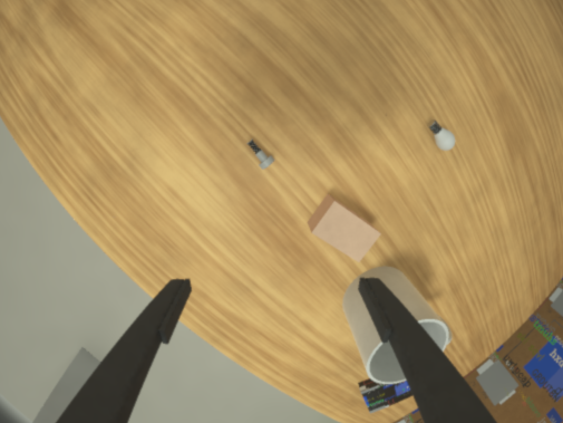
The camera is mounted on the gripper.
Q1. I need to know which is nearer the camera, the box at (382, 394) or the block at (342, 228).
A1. The block.

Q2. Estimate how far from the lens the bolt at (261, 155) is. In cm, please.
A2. Close to 24.4 cm.

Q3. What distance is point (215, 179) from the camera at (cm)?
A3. Looks like 26.0 cm.

